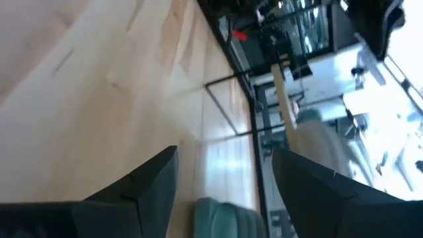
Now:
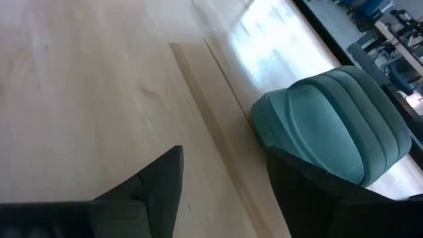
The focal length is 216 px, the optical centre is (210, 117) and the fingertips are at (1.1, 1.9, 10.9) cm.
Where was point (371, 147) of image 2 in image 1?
out of view
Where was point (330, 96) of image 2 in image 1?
[238, 223]
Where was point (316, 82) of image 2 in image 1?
[236, 210]
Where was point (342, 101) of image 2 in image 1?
[243, 230]
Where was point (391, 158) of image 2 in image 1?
out of view
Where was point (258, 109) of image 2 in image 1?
[201, 204]
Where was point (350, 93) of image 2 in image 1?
[249, 228]
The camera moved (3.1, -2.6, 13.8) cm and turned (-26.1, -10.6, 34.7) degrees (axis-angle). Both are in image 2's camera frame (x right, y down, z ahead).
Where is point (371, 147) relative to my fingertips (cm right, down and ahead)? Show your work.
In image 1: out of view, so can't triangulate
Depth: about 14.0 cm
Right of the camera: about 10.6 cm
Down from the camera: about 2.0 cm
From the fingertips = (right, down, depth) - fingertips = (10.6, 2.0, 14.0) - (1.1, 1.9, 10.9) = (9.5, 0.1, 3.1) cm
If I closed now, would that point be between the fingertips? no
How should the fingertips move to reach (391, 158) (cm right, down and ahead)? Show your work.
In image 1: out of view, so can't triangulate
Depth: about 14.7 cm
Right of the camera: about 12.5 cm
Down from the camera: about 2.8 cm
From the fingertips = (right, down, depth) - fingertips = (12.5, 2.8, 14.7) - (1.1, 1.9, 10.9) = (11.4, 0.9, 3.8) cm
If I closed now, would that point be between the fingertips? no
